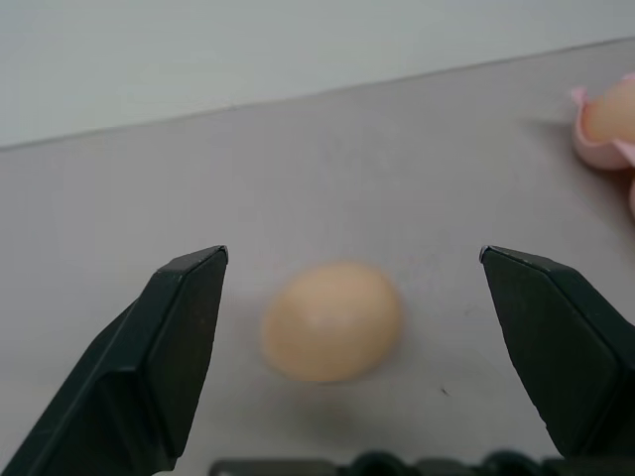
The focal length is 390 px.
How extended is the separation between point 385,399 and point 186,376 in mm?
78

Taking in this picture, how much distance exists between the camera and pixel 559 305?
0.072 meters

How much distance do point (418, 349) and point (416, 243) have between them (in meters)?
0.047

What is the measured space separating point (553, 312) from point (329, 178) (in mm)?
124

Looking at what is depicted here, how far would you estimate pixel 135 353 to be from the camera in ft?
0.196

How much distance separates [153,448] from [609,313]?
82 mm

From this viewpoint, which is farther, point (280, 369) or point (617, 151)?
point (617, 151)

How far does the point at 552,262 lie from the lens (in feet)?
0.272

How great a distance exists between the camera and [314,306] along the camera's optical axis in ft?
0.430

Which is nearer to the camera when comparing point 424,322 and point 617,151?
point 424,322

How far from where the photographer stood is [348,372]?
0.129 m

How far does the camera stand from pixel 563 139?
0.681 ft

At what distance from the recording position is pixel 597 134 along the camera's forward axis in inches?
7.14

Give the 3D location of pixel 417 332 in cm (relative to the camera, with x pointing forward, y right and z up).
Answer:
(14.0, 3.6, -3.3)

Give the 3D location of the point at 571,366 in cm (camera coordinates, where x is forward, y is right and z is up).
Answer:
(6.8, 4.5, -2.2)

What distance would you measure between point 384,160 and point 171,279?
0.464 feet

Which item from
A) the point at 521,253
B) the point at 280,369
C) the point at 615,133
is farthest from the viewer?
the point at 615,133

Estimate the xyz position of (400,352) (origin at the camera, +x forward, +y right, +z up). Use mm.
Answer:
(136, 29, -39)

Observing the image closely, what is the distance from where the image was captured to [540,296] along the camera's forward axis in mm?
78

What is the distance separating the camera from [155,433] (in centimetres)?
6.4

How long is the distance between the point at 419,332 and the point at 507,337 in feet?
0.172

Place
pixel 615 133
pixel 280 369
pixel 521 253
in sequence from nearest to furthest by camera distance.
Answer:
pixel 521 253, pixel 280 369, pixel 615 133

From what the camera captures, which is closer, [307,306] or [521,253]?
[521,253]
